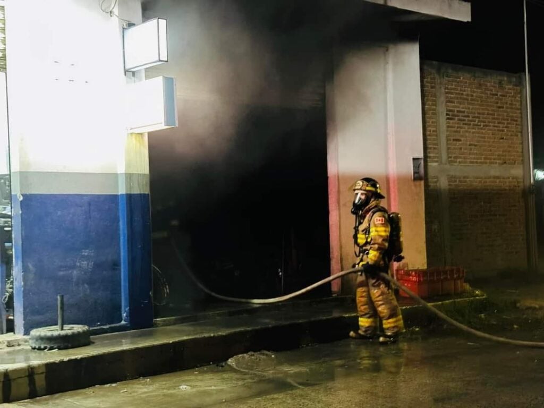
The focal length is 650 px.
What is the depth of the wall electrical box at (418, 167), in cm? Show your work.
Endpoints: (417, 157), (418, 180)
Actual span ~ 39.9 cm
Span in pixels = sqrt((418 - 417)**2 + (180 - 157)**2) = 23 px
Depth = focal length * actual span / span in pixels = 650 * 39.9 / 23 = 1127.6 cm
